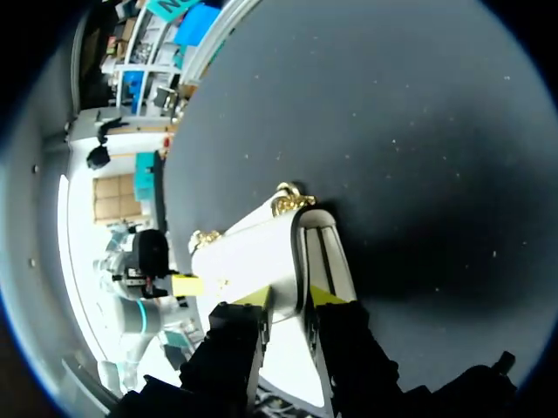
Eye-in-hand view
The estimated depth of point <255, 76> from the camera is 168 millimetres.
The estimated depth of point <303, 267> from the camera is 102 millimetres.
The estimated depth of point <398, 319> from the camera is 91 millimetres.
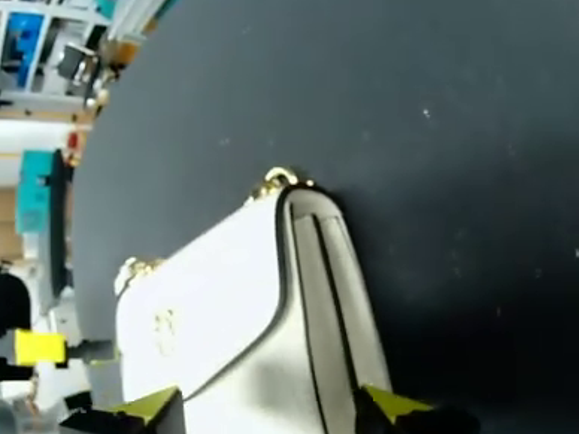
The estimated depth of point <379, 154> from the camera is 144 millimetres.
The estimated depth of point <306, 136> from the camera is 175 millimetres.
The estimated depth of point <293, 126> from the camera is 183 millimetres.
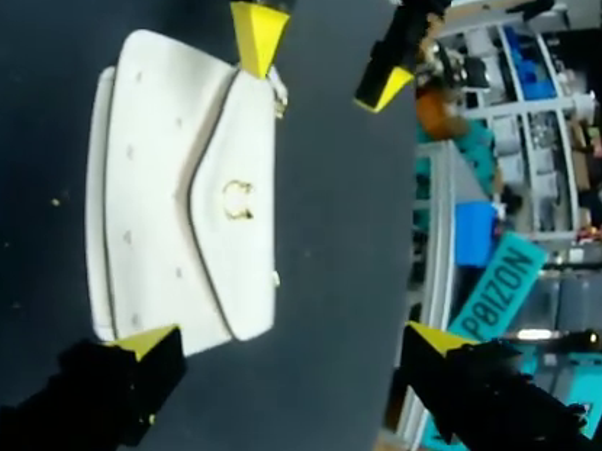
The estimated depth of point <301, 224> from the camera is 327 millimetres.
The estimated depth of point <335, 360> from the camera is 376 millimetres.
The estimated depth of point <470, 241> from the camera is 811 millimetres.
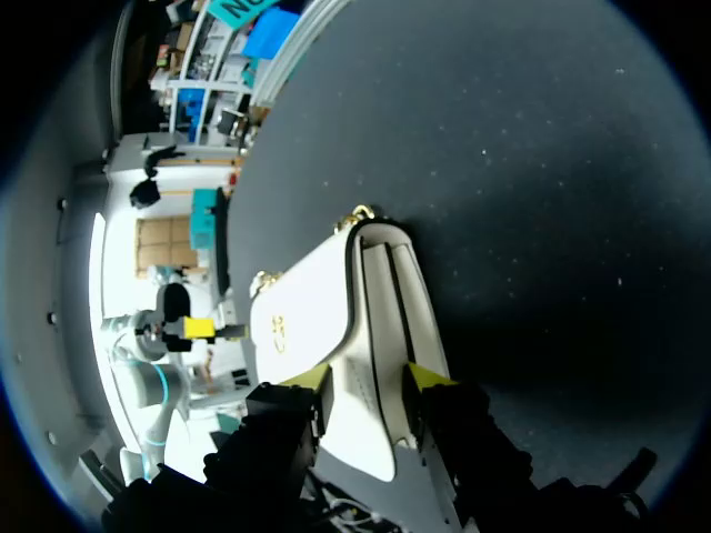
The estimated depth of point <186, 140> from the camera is 2184 millimetres.
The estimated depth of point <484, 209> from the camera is 100 millimetres.
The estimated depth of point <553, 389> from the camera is 73 millimetres.
